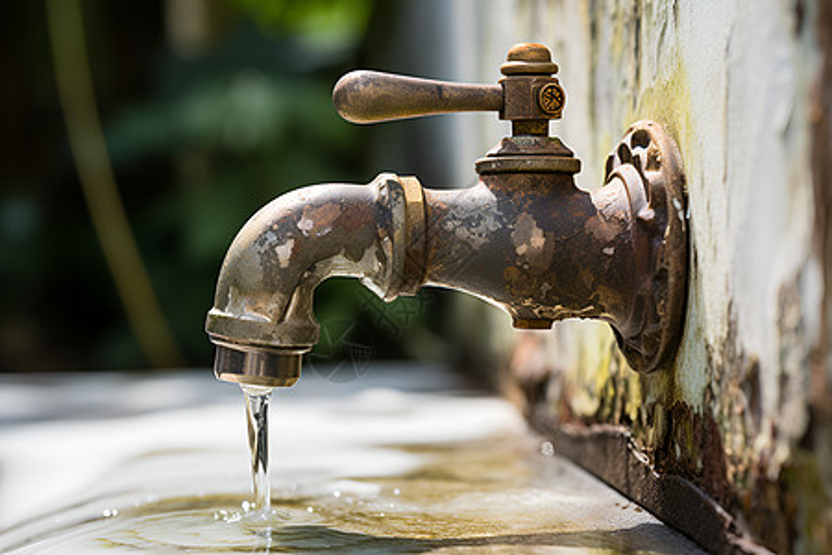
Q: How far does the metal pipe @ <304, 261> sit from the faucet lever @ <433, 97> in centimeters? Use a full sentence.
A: The actual distance between the faucet lever @ <433, 97> and the metal pipe @ <304, 261> is close to 5.5 centimetres.
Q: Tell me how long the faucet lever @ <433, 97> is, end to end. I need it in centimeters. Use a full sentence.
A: Measured along its longest side, the faucet lever @ <433, 97> is about 6.0 centimetres.
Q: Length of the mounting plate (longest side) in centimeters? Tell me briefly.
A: Lengthwise, the mounting plate comes in at around 6.3 centimetres.
